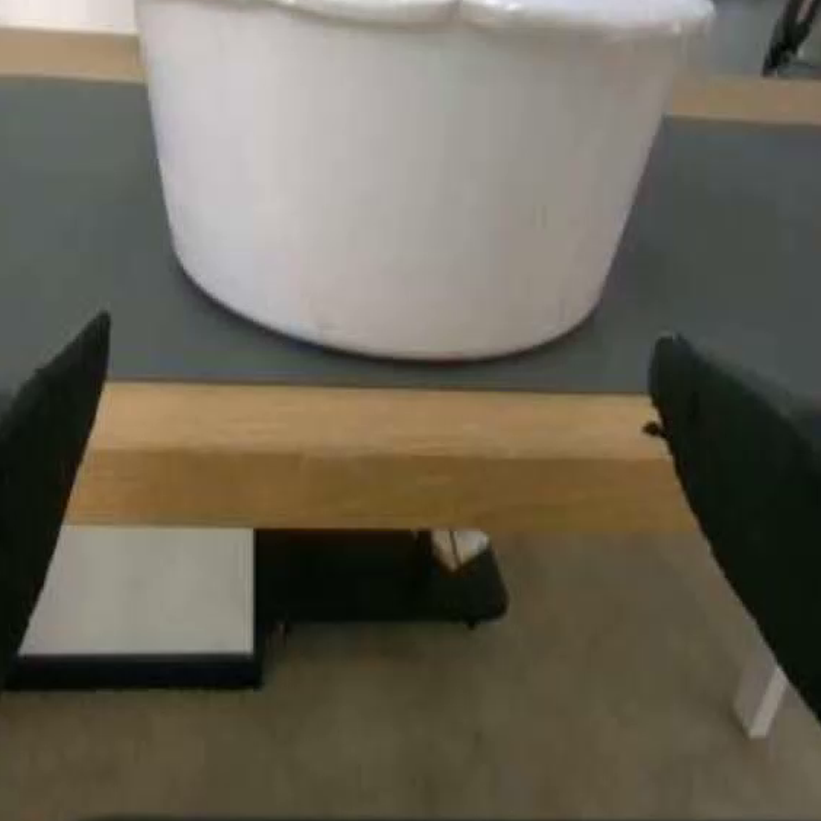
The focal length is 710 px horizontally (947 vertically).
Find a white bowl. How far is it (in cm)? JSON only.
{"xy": [408, 136], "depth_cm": 20.6}
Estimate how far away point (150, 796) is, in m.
1.012
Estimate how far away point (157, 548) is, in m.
1.079
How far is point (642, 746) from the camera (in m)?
1.122
